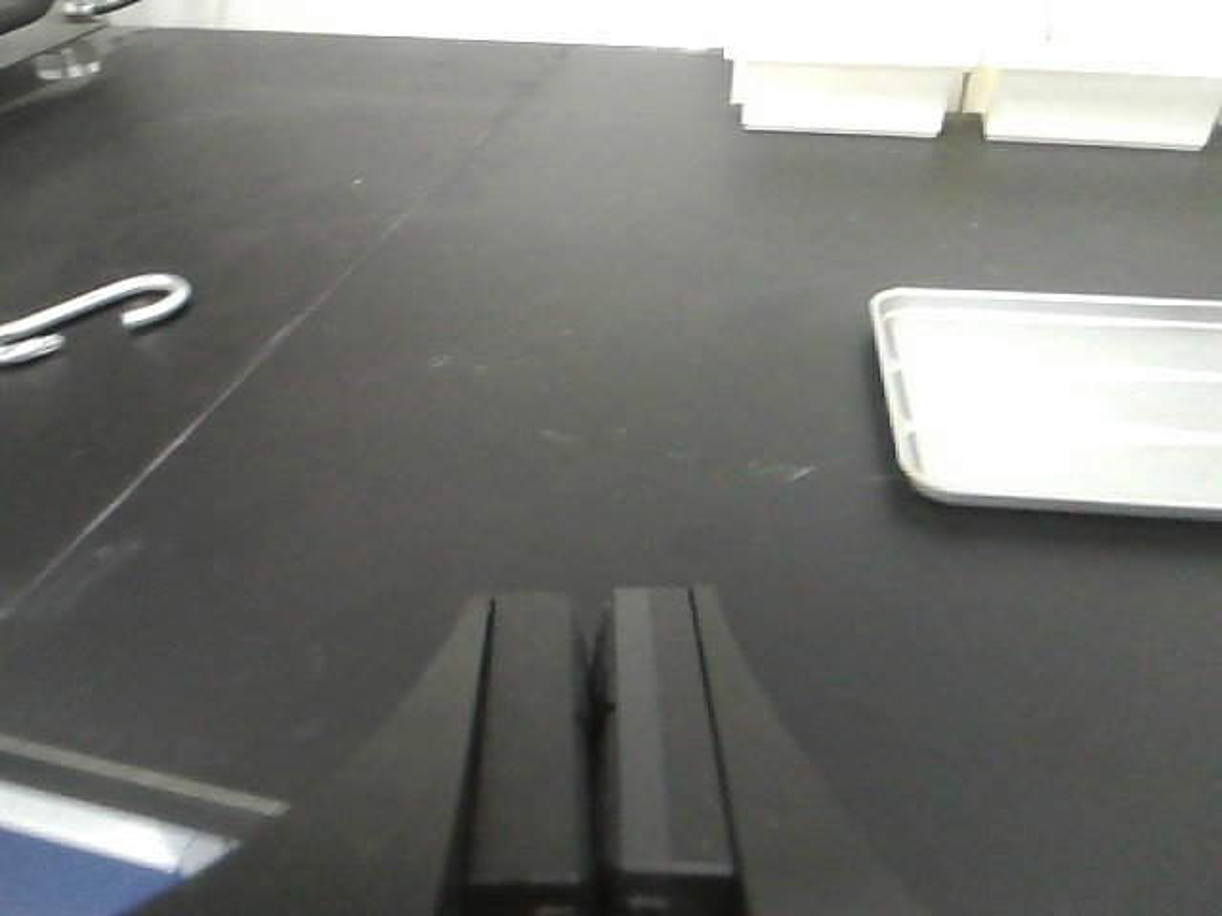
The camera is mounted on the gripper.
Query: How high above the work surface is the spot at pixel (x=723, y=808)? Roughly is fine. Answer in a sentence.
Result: It's 6 in up.
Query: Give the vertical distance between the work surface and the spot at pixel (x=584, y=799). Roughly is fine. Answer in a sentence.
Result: It's 6 in up.
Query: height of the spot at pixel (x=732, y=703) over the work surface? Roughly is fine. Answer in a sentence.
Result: Its height is 6 in.
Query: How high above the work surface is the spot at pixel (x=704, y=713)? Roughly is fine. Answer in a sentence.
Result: Its height is 6 in.
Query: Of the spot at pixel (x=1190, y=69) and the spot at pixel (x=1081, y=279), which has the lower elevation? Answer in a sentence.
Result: It's the spot at pixel (x=1081, y=279).
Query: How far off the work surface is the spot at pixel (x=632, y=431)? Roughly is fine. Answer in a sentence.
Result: It's 0 in up.
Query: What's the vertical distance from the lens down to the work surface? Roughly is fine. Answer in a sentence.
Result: It's 9 in up.
